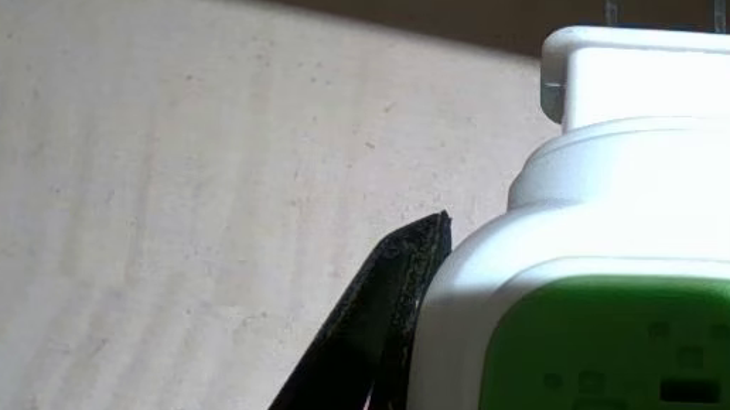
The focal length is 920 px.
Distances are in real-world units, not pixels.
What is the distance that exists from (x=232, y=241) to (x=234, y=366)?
0.030m

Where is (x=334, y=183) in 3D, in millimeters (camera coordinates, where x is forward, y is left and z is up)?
(235, 6, 5)

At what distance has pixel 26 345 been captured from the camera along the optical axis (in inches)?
8.87

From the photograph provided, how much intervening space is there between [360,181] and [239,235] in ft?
0.102

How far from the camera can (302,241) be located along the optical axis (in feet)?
0.755

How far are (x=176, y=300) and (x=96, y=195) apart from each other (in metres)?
0.032

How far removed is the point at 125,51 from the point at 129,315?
68mm

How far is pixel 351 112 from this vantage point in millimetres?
241

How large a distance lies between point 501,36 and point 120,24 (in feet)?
0.312

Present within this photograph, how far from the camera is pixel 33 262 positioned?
0.232 meters

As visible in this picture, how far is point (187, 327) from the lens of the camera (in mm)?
224

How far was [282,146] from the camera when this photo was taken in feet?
0.784

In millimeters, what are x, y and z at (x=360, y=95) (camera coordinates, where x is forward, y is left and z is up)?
(243, 0, 28)

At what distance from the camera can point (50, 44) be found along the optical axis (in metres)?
0.251

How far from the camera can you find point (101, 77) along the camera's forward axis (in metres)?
0.248

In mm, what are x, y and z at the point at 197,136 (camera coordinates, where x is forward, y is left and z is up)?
(241, 39, 16)

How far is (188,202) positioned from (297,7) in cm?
5.9

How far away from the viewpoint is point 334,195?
0.234 m
